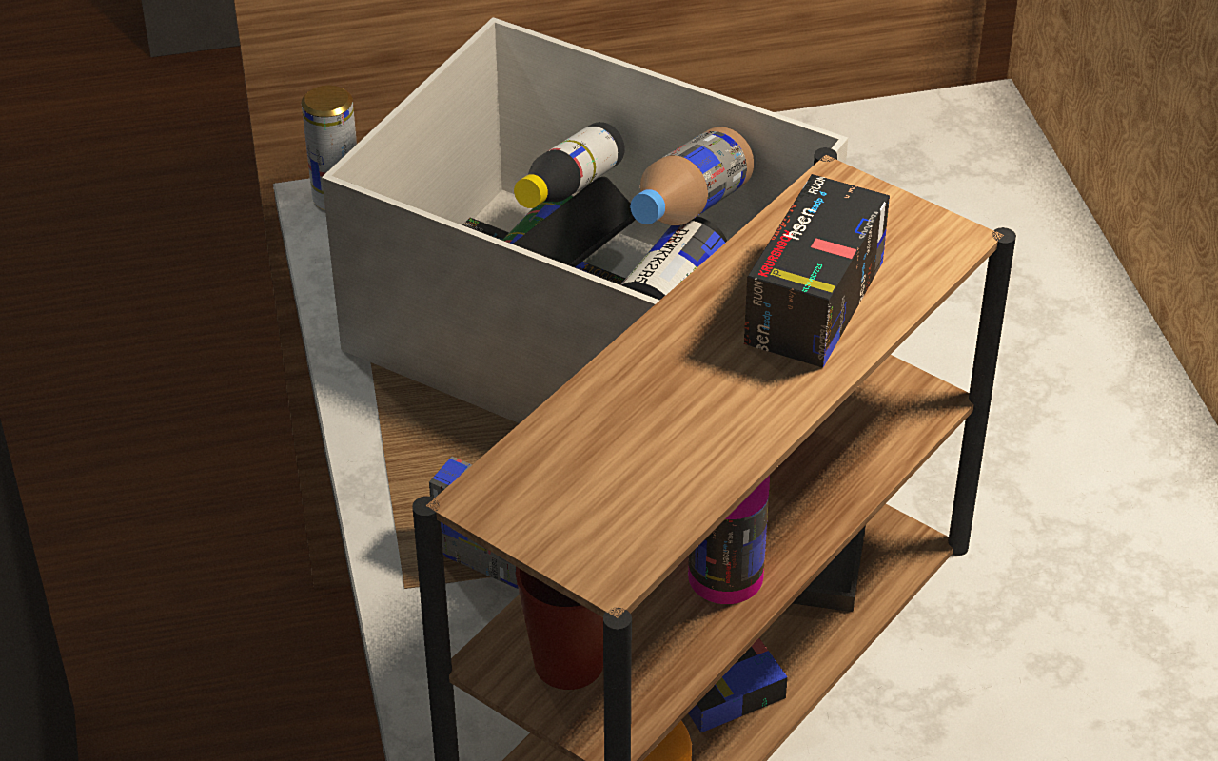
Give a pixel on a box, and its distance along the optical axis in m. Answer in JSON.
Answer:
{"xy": [815, 270], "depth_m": 1.744}

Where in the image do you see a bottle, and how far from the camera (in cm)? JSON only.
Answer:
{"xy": [571, 165], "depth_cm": 226.2}

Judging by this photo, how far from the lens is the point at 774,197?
7.584 ft

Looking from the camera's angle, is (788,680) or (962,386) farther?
(962,386)

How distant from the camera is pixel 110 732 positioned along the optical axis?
3.017 meters

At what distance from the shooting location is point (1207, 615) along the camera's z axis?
2078mm

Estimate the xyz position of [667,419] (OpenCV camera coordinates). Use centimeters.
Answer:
(4.3, 2.9, 172.9)

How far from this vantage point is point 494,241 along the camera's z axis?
2.114 metres

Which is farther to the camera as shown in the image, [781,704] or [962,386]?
[962,386]

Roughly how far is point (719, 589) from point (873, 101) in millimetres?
960

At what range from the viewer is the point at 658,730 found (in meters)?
1.748

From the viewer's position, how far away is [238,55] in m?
4.099

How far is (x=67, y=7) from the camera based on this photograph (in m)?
4.209

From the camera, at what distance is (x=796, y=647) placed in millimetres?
2043

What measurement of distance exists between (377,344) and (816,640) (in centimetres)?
54.7

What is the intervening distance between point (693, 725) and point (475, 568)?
0.870 ft

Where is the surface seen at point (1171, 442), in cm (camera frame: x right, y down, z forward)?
(53.9, 6.0, 223.6)

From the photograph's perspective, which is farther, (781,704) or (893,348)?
(781,704)

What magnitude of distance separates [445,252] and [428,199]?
228 millimetres
